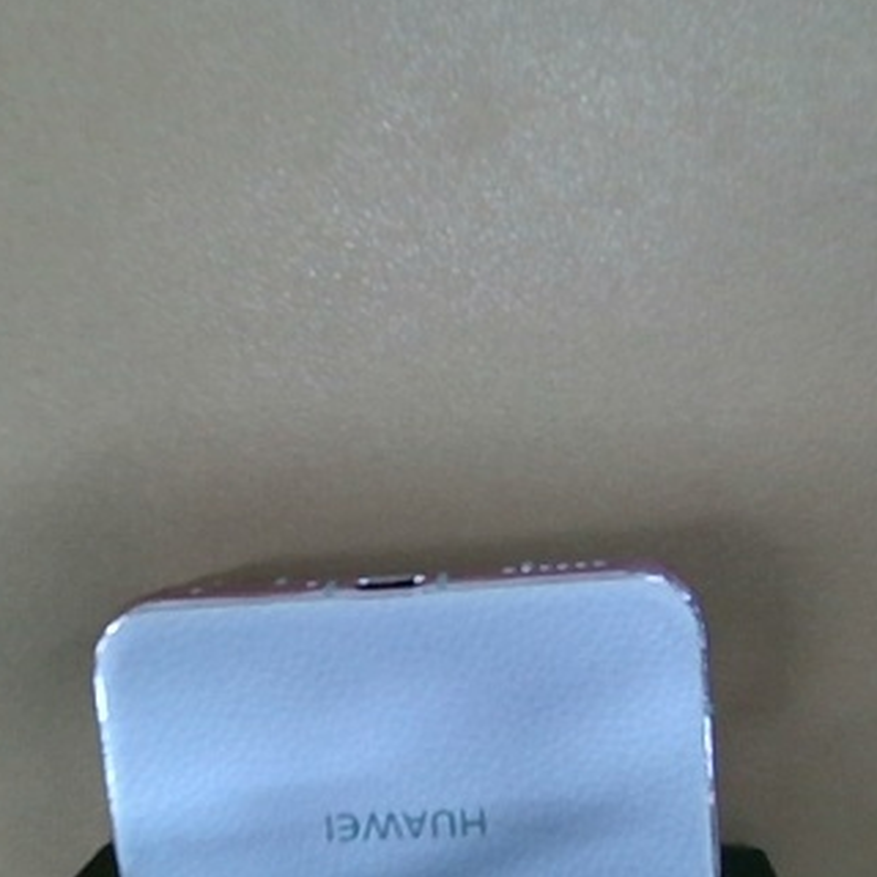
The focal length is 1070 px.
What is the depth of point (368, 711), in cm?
12.2
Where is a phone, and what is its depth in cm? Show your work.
Location: (415, 801)
Opposite edges: (122, 868), (716, 836)
Size in pixels = √((716 - 122)² + (868 - 836)²) = 595 px
Actual size ≈ 7.0 cm
Depth = focal length · actual size / size in pixels = 1070 · 7.0 / 595 = 12.6 cm
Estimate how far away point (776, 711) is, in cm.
14.2
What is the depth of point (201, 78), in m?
0.13
